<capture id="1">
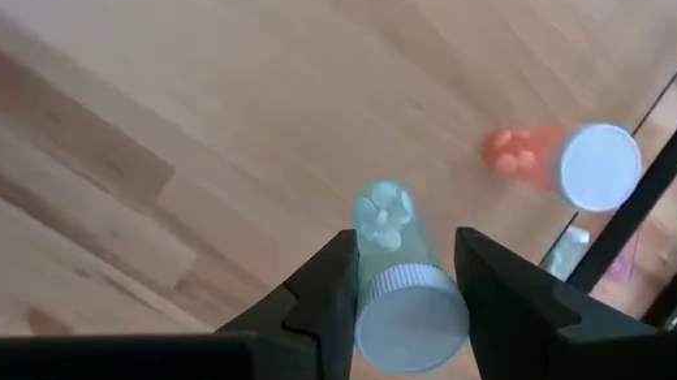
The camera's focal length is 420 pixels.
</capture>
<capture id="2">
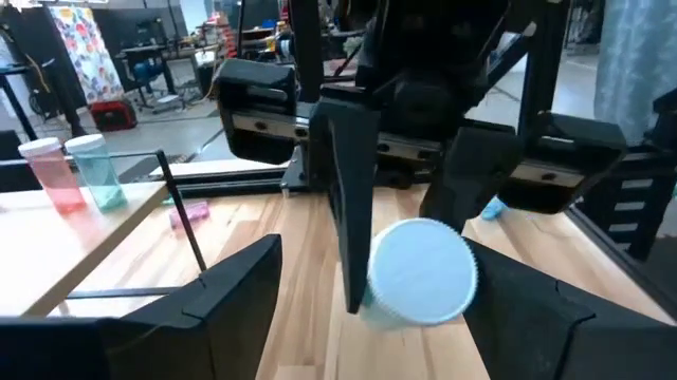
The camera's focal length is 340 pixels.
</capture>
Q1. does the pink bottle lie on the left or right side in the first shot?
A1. right

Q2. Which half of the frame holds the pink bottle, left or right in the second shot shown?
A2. left

